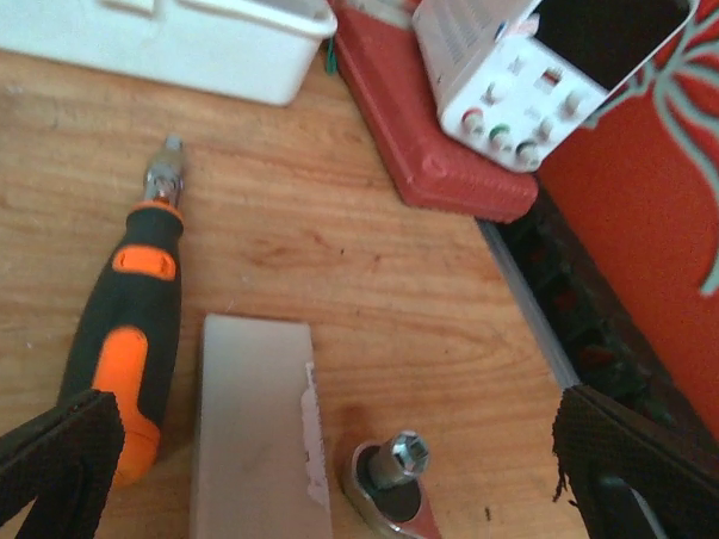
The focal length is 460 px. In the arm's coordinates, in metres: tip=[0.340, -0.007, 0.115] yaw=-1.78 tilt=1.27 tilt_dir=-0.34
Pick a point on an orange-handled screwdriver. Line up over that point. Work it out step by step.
Orange-handled screwdriver: at (124, 348)
Spot straight below the gripper: (238, 518)
Error right in the picture: about -0.051 m
Error up in the picture: about 0.040 m
Picture right, in the arm's axes = (cos(yaw), sin(yaw)) = (cos(-1.78), sin(-1.78)) = (-0.208, -0.978)
Picture up, in the arm's axes = (-sin(yaw), cos(yaw)) = (0.978, -0.208)
Move = error right * picture right + error up * picture up = -0.051 * (-0.208, -0.978) + 0.040 * (0.978, -0.208) = (0.050, 0.042) m
Target = tip + move = (0.340, -0.007) + (0.050, 0.042) = (0.390, 0.035) m
Distance to move = sqrt(0.050^2 + 0.042^2) = 0.065 m
Lined up before moving (within 0.02 m)? 0.065 >= 0.02, so no
